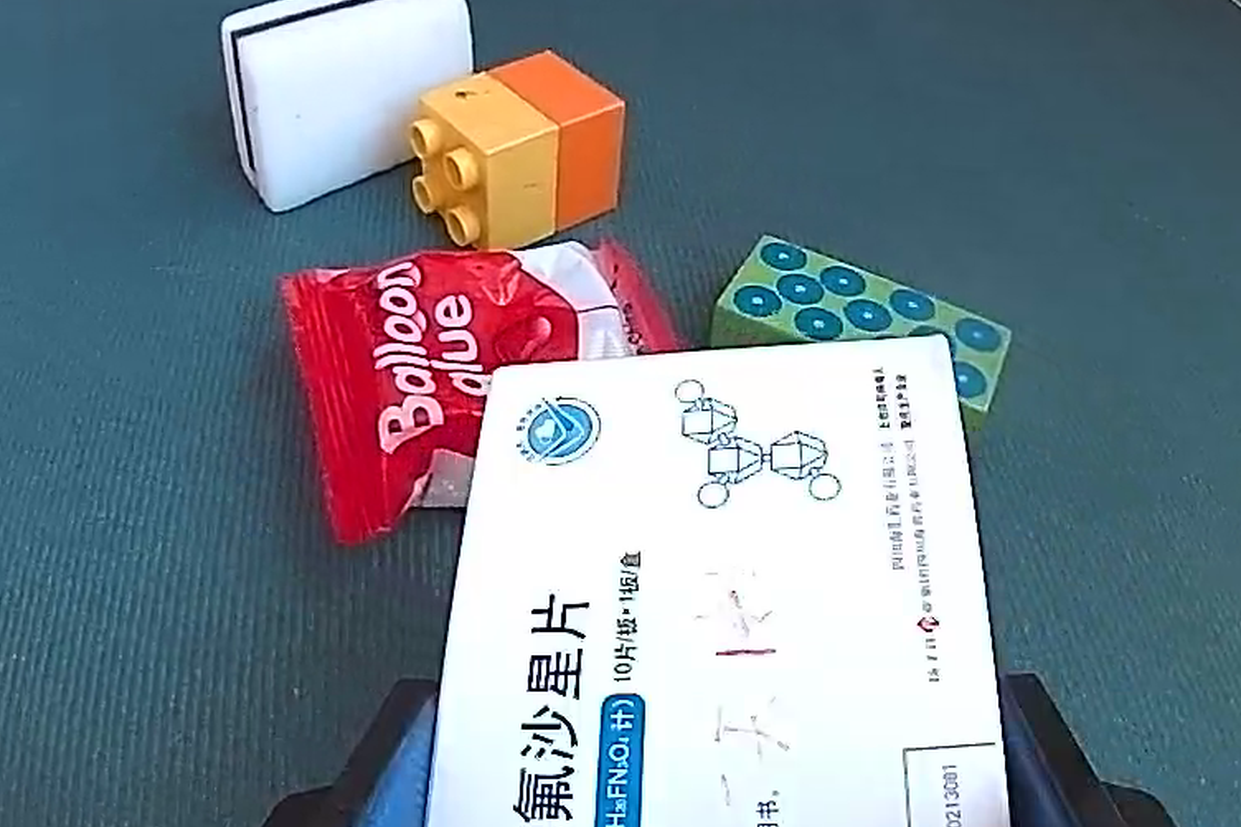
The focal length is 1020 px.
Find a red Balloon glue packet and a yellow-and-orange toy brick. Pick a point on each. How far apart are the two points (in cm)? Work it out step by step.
Red Balloon glue packet: at (423, 375), depth ≈ 17.0 cm
Yellow-and-orange toy brick: at (520, 151), depth ≈ 21.5 cm
Difference across the image ≈ 5.2 cm
Depth difference = 21.5 - 17.0 = 4.5 cm
Straight-line distance = √(difference across the image² + depth difference²) = √(5.2² + 4.5²) = 6.9 cm
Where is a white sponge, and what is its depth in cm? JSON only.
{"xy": [337, 80], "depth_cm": 22.0}
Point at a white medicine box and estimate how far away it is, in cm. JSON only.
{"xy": [718, 723], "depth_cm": 10.5}
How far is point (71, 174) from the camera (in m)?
0.24
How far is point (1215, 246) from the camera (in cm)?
28.2
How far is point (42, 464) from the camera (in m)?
0.17
